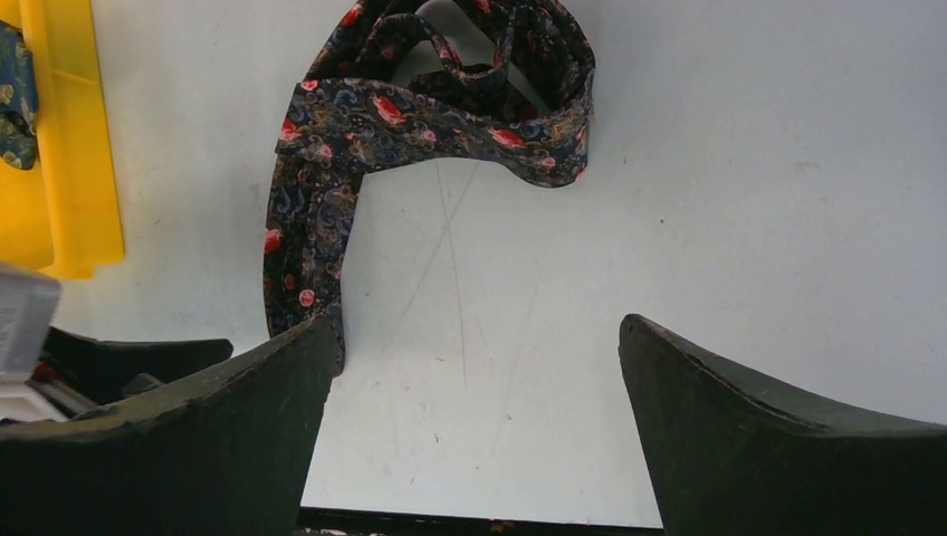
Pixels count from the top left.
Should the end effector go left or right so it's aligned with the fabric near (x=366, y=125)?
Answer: Left
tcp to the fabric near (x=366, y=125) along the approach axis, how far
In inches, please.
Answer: ~7.7 in
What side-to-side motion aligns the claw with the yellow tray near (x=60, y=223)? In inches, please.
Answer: Left by 13.8 in
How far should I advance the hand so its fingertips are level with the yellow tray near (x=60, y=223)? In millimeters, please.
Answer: ~202 mm
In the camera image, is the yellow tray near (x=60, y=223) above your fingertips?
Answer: Yes
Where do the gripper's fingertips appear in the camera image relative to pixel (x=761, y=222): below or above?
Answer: Below
